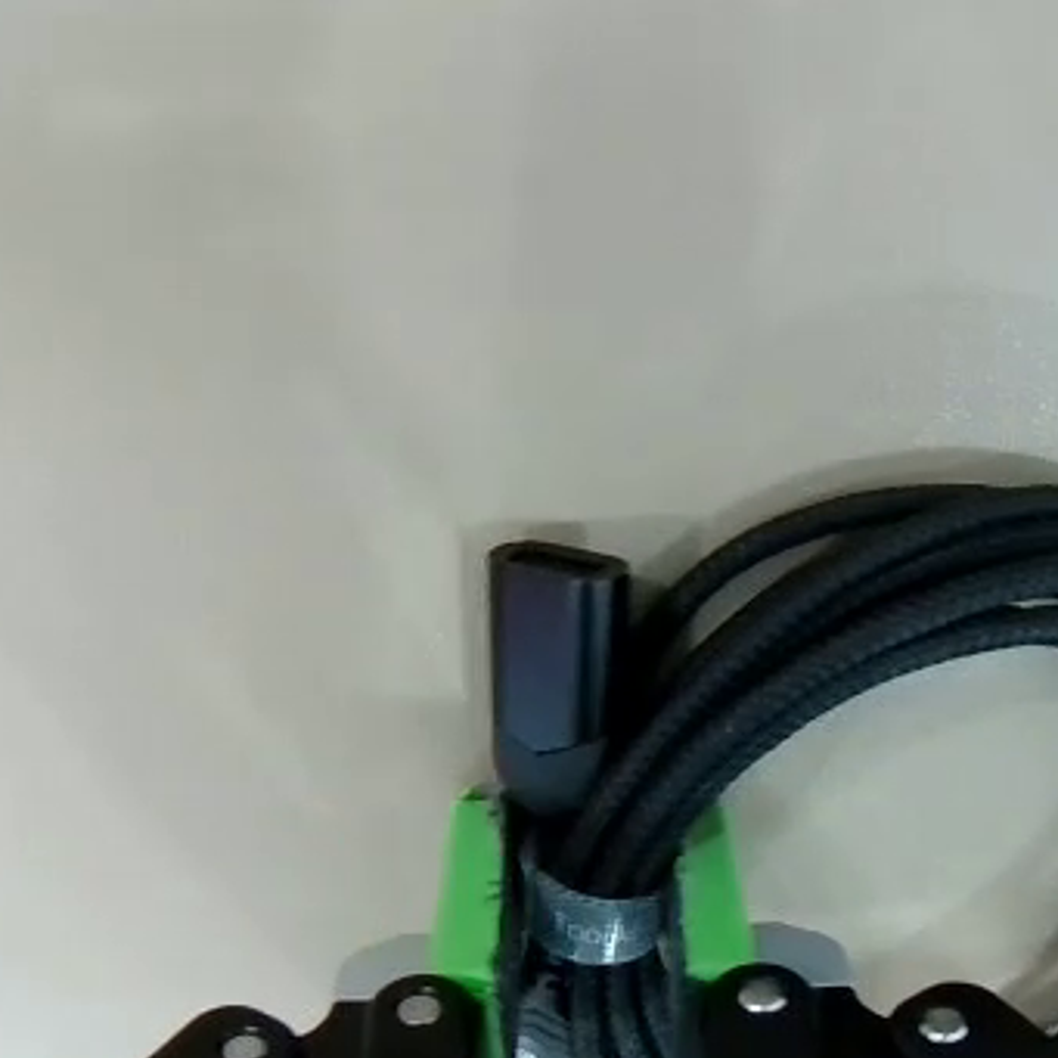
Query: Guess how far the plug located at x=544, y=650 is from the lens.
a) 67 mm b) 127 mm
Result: b
